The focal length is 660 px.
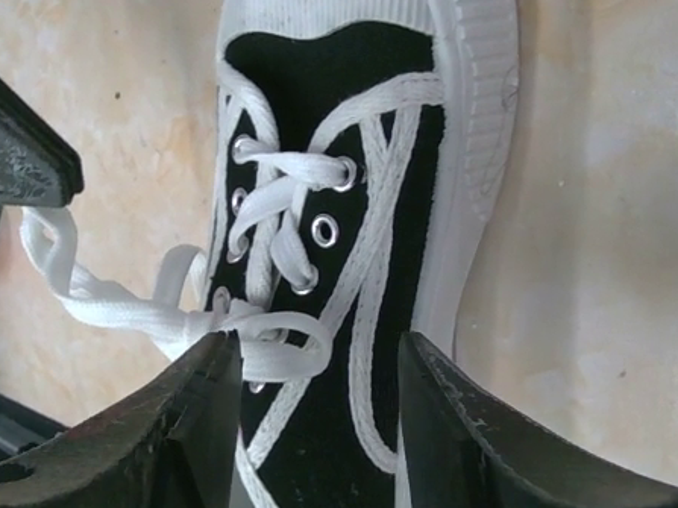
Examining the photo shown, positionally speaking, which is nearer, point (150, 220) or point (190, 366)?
point (190, 366)

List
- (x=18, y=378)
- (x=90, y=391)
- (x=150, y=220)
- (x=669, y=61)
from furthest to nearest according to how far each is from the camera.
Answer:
1. (x=18, y=378)
2. (x=90, y=391)
3. (x=150, y=220)
4. (x=669, y=61)

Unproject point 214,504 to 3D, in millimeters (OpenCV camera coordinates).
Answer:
(-22, 44, 114)

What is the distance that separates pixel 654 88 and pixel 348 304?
0.301 ft

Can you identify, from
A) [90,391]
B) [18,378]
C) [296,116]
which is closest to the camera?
[296,116]

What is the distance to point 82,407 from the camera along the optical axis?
15.89 inches

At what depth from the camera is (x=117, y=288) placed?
184 millimetres

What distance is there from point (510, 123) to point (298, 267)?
69 mm

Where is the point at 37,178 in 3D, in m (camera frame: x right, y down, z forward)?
(-0.081, -0.020, 0.176)

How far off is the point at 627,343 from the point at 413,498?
0.280 ft

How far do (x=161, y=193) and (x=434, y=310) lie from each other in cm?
16.5

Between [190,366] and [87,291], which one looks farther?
[87,291]

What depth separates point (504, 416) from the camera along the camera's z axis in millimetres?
95

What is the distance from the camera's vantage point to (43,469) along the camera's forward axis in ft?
0.238

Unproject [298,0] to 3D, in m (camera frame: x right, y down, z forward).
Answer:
(-0.011, -0.066, 0.171)

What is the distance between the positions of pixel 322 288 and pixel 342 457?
4.5 centimetres

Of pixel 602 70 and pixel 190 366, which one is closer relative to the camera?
pixel 190 366

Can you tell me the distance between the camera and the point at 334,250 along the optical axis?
6.55 inches

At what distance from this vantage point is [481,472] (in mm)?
75

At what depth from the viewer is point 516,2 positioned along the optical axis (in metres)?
0.176

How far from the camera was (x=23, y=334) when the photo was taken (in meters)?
0.434

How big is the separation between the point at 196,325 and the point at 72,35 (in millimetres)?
208

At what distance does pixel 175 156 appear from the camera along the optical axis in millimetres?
286
